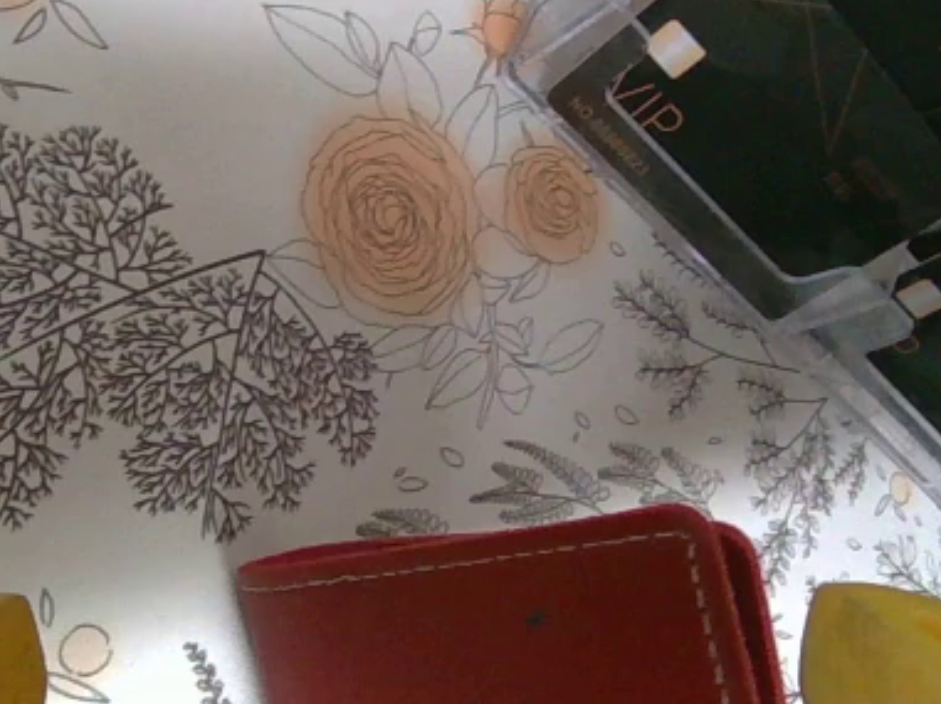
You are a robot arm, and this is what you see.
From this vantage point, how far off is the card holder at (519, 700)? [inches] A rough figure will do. The card holder sits about 5 in away.
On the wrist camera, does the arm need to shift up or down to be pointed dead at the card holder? Needs to go down.
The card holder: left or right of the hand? Right, judging by the image.
